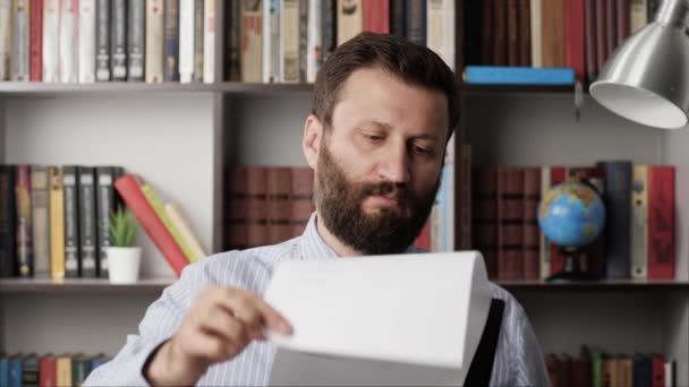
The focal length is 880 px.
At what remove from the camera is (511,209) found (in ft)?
7.87

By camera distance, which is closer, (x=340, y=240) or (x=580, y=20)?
(x=340, y=240)

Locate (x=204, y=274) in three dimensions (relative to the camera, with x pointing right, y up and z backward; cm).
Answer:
(-20, -11, -123)

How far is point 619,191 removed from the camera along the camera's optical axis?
7.93 feet

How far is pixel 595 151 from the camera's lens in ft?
8.54

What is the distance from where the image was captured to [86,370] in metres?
2.40

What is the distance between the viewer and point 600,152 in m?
2.60

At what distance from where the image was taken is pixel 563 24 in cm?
237

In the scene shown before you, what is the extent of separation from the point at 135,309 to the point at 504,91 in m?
1.22

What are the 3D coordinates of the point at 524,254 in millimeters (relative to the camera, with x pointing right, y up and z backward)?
(489, -165, -2396)

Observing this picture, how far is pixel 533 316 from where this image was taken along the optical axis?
102 inches

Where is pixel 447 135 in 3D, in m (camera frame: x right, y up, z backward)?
(0.14, 0.08, -1.22)

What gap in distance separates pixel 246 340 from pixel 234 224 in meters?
1.66

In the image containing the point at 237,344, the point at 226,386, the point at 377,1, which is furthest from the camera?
the point at 377,1

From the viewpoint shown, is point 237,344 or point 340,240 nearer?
point 237,344

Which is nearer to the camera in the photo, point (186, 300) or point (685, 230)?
point (186, 300)

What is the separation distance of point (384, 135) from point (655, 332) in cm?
178

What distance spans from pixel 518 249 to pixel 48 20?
4.62 feet

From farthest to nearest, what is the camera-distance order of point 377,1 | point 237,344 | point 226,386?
point 377,1, point 226,386, point 237,344

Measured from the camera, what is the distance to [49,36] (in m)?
2.35

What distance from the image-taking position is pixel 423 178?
112 cm

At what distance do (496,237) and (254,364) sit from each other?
53.7 inches

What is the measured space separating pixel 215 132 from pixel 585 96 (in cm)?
102
